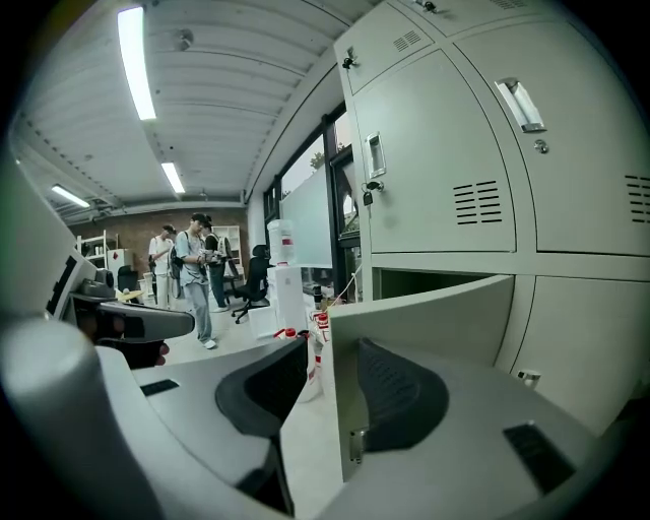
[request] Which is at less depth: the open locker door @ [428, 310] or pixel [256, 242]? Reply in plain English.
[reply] Comparing the open locker door @ [428, 310] with pixel [256, 242], the nearer to the camera is the open locker door @ [428, 310].
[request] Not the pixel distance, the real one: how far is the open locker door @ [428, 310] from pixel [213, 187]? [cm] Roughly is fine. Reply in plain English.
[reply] The distance separating the open locker door @ [428, 310] and pixel [213, 187] is roughly 485 cm.
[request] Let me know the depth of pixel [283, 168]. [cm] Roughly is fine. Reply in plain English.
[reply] The estimated depth of pixel [283, 168] from the camera is 269 cm.
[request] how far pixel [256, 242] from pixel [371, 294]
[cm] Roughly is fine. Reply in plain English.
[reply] Straight-line distance, pixel [256, 242] to pixel [371, 294]: 380 cm.
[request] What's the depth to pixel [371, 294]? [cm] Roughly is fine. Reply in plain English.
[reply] Along the camera's viewing axis, pixel [371, 294] is 35 cm out.
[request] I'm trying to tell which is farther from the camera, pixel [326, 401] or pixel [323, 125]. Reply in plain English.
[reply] Seen from the camera, of pixel [326, 401] and pixel [323, 125] the further one is pixel [323, 125].
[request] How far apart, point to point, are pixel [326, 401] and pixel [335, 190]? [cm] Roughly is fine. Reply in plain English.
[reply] Taking depth into account, pixel [326, 401] and pixel [335, 190] are 181 cm apart.
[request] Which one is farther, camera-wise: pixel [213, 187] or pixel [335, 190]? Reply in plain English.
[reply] In terms of distance to the camera, between pixel [213, 187] and pixel [335, 190] the larger belongs to pixel [213, 187].
